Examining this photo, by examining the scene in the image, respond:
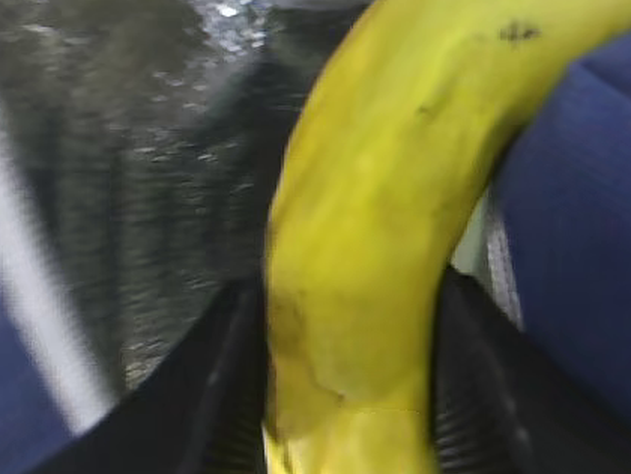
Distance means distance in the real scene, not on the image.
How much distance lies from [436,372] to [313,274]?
0.027 metres

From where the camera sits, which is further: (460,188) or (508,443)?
(460,188)

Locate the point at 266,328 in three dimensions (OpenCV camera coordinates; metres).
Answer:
(-0.007, 0.013, 0.111)

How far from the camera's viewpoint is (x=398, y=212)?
100 mm

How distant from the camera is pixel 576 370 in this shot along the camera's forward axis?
94 millimetres

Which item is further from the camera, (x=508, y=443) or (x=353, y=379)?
(x=353, y=379)

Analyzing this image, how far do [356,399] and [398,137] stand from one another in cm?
3.8

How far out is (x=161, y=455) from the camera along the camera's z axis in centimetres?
7.4

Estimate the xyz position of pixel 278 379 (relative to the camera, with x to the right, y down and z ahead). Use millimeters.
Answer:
(-5, 21, 110)

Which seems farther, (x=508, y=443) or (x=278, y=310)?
(x=278, y=310)

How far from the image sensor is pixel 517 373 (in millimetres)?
88

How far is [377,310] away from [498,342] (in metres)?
0.017

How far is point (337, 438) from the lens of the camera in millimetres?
108

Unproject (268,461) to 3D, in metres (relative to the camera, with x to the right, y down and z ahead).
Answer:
(-0.007, 0.034, 0.117)

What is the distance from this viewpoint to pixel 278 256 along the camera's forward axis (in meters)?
0.104

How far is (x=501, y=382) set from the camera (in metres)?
0.086

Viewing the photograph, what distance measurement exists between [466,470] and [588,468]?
0.102ft

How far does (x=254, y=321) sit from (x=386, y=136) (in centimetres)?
3.1

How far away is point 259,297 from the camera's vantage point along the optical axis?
0.109 m

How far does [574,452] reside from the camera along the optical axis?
73mm
